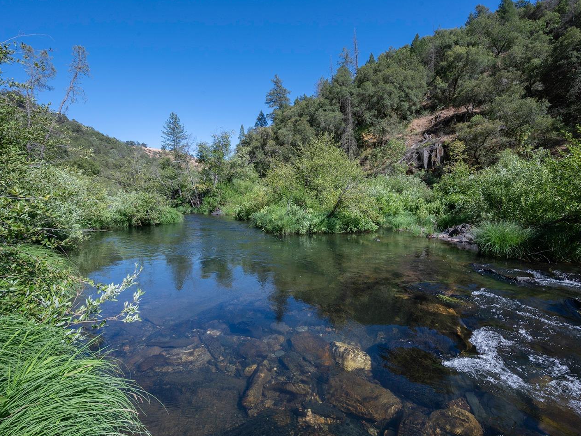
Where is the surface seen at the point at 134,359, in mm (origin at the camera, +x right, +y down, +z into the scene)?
(-2902, 2665, 5314)

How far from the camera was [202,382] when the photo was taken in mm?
4764

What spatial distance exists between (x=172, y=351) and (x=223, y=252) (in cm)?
824

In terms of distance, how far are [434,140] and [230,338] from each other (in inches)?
1381

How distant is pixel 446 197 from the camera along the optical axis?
20.4 metres

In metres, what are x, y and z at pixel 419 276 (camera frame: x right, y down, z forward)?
(4.66, 2.11, 9.62)

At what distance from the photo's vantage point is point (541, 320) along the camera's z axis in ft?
20.4

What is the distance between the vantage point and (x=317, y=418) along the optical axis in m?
3.91

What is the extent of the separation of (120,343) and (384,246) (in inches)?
484

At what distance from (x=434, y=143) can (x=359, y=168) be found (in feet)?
59.3

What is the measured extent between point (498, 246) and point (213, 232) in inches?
656

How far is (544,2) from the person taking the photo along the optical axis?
48.5m

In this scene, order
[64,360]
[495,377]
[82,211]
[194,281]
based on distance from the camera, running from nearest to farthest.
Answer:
[64,360] → [495,377] → [194,281] → [82,211]

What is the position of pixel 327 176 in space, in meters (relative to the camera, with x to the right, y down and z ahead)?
(2.61, -2.87, 19.07)

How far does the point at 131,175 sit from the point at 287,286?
4260cm

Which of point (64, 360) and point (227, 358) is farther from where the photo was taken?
point (227, 358)

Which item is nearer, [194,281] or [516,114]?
[194,281]

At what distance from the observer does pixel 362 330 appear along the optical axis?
20.5 ft

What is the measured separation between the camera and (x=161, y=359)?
5345mm

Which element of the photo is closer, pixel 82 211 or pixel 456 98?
pixel 82 211

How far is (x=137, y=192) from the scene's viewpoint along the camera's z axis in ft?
79.8

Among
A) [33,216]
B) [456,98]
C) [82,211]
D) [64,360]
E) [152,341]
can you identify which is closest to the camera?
[64,360]

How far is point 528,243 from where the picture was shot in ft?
36.7
